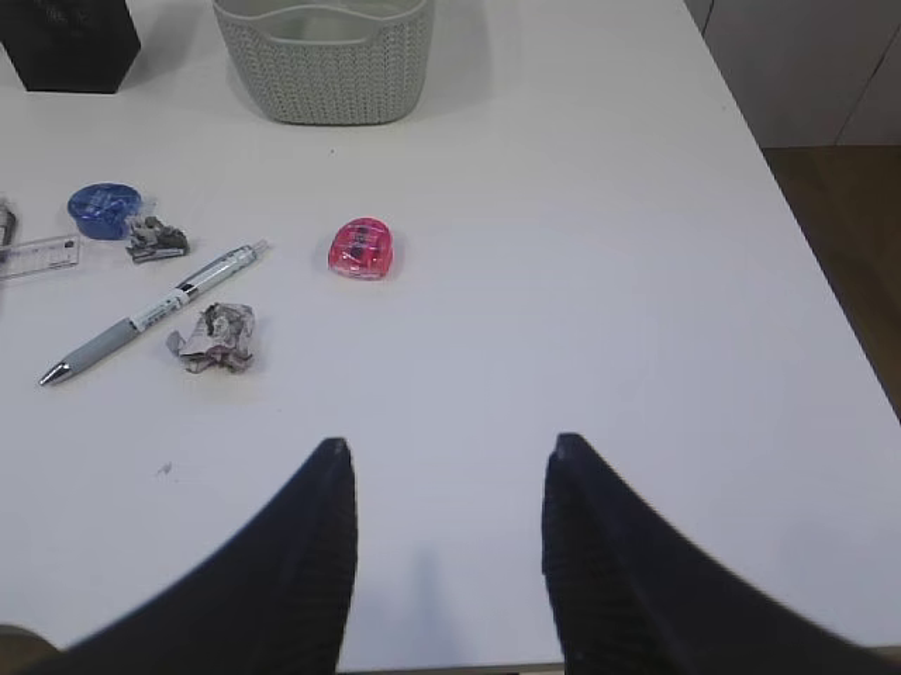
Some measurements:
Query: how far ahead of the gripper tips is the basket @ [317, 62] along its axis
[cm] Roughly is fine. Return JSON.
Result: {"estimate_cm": 40}
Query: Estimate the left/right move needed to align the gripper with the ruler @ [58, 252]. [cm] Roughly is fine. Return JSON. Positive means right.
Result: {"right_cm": -23}
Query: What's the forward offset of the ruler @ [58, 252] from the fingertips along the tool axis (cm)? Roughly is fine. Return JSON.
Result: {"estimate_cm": 31}
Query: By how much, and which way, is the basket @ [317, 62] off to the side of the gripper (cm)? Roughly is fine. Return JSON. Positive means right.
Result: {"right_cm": -8}
